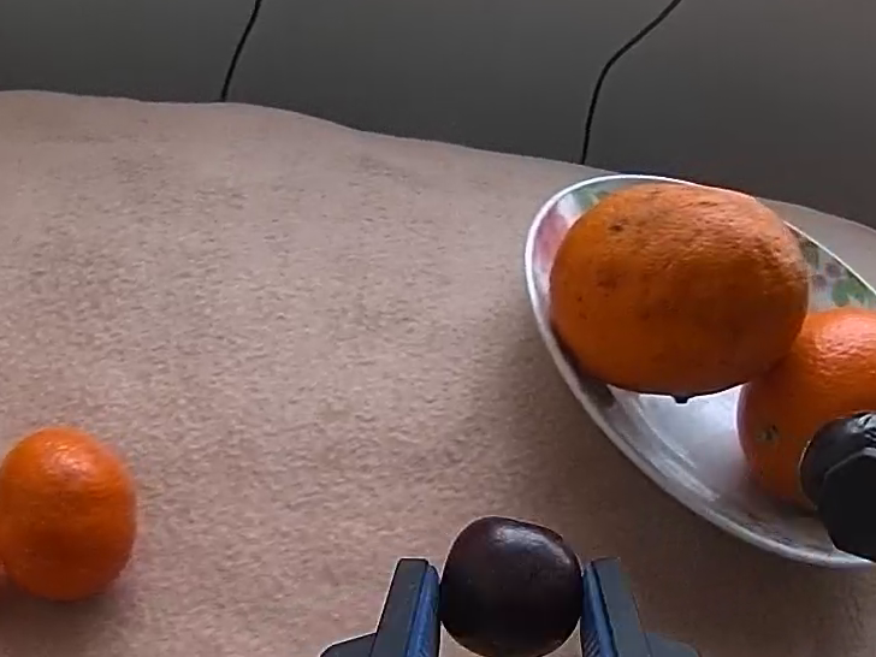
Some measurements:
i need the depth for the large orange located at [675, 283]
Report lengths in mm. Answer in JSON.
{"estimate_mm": 172}
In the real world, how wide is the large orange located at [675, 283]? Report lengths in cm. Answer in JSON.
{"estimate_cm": 6.8}
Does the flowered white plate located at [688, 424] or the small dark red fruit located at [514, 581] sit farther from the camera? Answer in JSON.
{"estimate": "flowered white plate"}
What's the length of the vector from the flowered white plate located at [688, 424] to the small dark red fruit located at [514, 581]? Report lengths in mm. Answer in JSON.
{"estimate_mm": 143}
